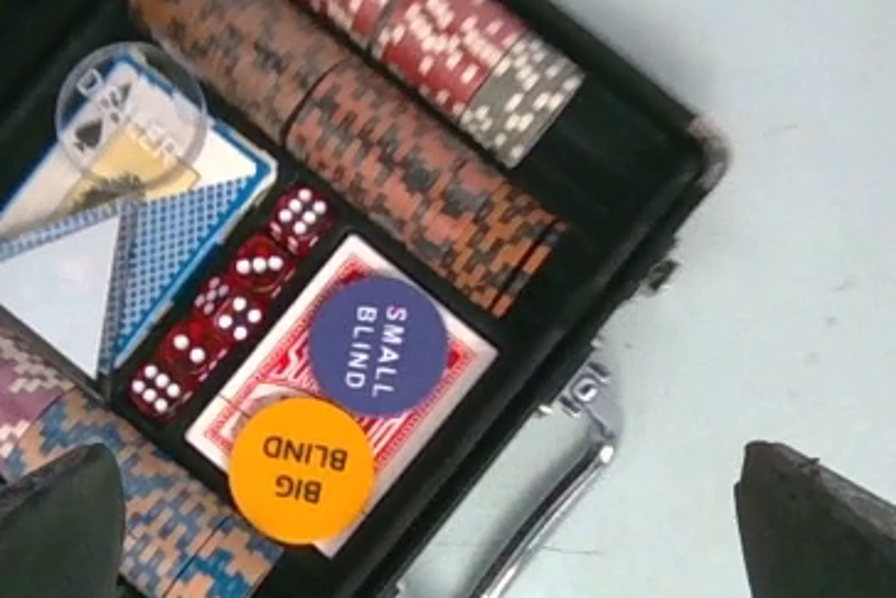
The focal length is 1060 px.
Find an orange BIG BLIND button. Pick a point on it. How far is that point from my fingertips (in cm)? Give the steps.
Where the fingertips would meet: at (428, 469), depth ≈ 14.9 cm
Orange BIG BLIND button: at (299, 451), depth ≈ 35.6 cm
Ahead = object depth − fingertip depth = 35.6 − 14.9 = 20.7 cm
Right of the fingertips ≈ -4.5 cm
Down from the fingertips ≈ 1.9 cm
Total distance = √(ahead² + right² + down²) = √(20.7² + (-4.5)² + 1.9²) = 21.3 cm
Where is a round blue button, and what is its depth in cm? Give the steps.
Pixel: (377, 333)
Edges: (377, 276), (377, 414)
Apparent size = 414 − 276 = 138 px
Real size ≈ 4.7 cm
Distance = focal length × real size ÷ apparent size = 1060 × 4.7 ÷ 138 = 36.1 cm
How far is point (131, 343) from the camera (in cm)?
36.0
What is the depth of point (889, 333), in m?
0.392
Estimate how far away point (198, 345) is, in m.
0.361
